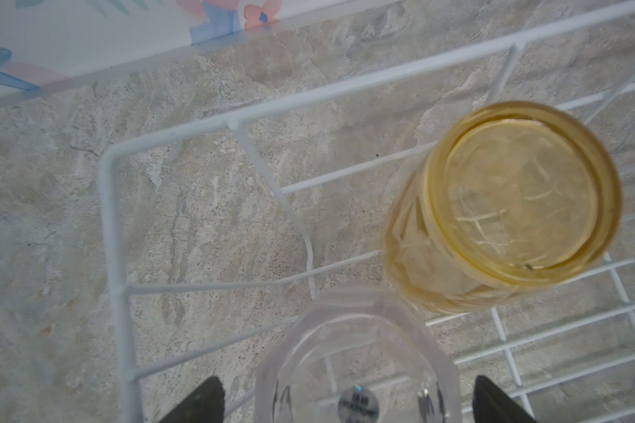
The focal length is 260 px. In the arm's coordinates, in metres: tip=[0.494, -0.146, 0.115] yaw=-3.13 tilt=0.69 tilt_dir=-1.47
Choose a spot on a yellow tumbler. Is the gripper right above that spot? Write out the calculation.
Yellow tumbler: pixel (522, 194)
Going straight down, the gripper lands at: (345, 392)
Offset right in the image ≈ 0.062 m
Offset up in the image ≈ 0.063 m
Image right, in the arm's axes = (cos(yaw), sin(yaw)) = (cos(-3.13), sin(-3.13)) = (-1.000, -0.012)
Image up, in the arm's axes = (-sin(yaw), cos(yaw)) = (0.012, -1.000)
Move = offset right * image right + offset up * image up = 0.062 * (-1.000, -0.012) + 0.063 * (0.012, -1.000) = (-0.061, -0.064) m
Goal = tip + move = (0.494, -0.146) + (-0.061, -0.064) = (0.433, -0.210) m
Length of the move = sqrt((-0.061)^2 + (-0.064)^2) = 0.088 m
Lined up (within 0.02 m)? 0.088 >= 0.02, so no
